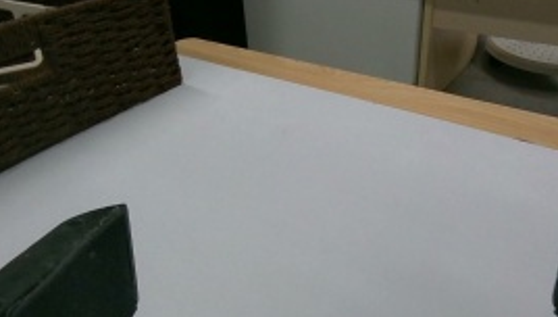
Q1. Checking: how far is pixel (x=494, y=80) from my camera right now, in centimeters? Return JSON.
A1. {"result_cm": 177.4}

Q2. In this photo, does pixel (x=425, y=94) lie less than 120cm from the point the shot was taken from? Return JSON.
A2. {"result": true}

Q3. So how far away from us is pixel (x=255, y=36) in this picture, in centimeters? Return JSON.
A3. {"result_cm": 179.3}

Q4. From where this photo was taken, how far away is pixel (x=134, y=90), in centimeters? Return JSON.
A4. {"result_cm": 51.6}

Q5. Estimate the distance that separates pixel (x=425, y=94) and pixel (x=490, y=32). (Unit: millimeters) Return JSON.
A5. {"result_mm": 1014}

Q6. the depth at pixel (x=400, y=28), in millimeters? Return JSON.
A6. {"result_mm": 1496}

